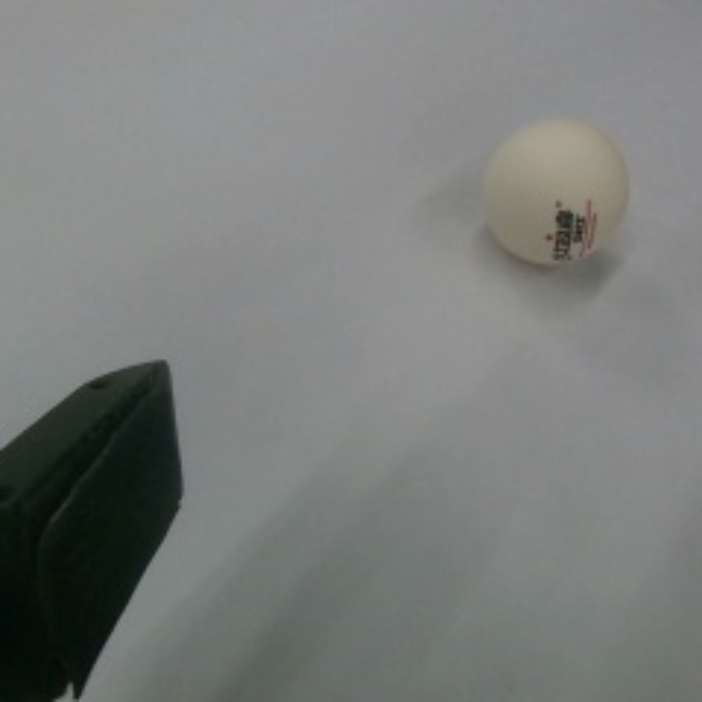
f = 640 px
What width must the gripper clear to close on the white ball at pixel (557, 176)? No need to be exact. Use a full sentence.
A gripper closing on the white ball at pixel (557, 176) needs an opening of about 37 mm.

